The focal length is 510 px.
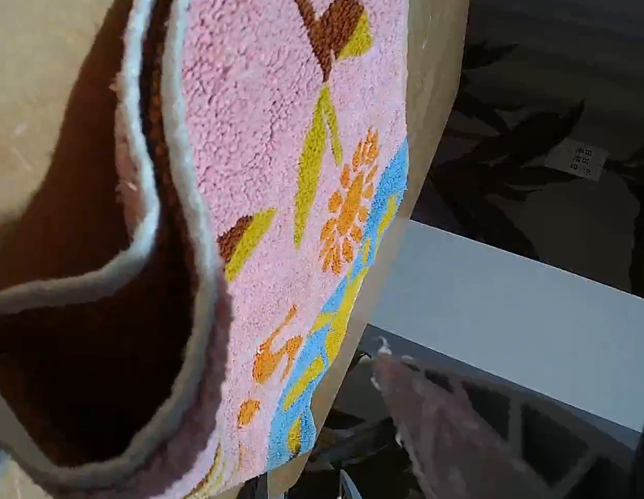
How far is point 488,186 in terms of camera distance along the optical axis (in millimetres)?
1314

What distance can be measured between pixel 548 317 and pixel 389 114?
0.656 m

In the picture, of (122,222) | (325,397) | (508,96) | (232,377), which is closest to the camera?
(122,222)

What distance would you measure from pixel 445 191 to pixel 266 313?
1.161 metres

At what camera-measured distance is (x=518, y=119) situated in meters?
1.250

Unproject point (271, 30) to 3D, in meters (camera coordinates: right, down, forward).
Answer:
(-0.013, -0.064, 0.143)

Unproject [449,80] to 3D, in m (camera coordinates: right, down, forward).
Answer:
(0.159, -0.204, 0.626)

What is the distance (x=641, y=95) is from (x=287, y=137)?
142.3 cm

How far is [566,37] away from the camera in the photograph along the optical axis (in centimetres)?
120.8

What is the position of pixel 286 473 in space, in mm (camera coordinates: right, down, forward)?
(-33, 236, 528)

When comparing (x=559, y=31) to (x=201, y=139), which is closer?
(x=201, y=139)

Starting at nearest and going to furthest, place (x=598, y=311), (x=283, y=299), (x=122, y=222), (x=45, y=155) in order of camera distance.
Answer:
(x=45, y=155), (x=122, y=222), (x=283, y=299), (x=598, y=311)

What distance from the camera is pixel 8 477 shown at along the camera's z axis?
11.6 cm

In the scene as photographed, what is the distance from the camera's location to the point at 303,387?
370mm

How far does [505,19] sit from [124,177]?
1.348 meters

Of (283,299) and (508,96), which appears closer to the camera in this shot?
(283,299)

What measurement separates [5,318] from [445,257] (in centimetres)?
88.0

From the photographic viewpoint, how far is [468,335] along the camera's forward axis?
34.08 inches

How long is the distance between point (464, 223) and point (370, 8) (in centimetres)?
113.7

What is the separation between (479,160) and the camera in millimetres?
1301

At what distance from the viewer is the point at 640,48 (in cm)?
114.9

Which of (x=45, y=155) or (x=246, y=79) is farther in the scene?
(x=246, y=79)

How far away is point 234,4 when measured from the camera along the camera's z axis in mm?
121
